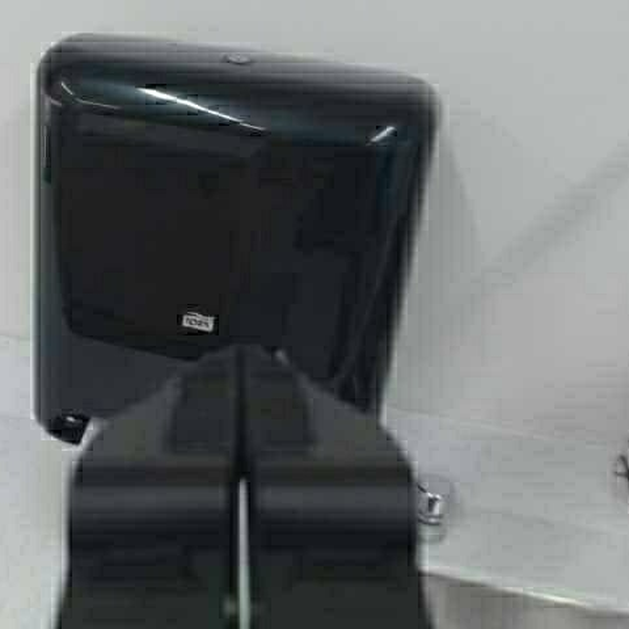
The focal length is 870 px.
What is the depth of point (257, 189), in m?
0.609
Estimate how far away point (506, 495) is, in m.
0.858
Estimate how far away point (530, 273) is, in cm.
77.4
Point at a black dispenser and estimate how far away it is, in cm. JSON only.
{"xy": [228, 195], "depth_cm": 61.4}
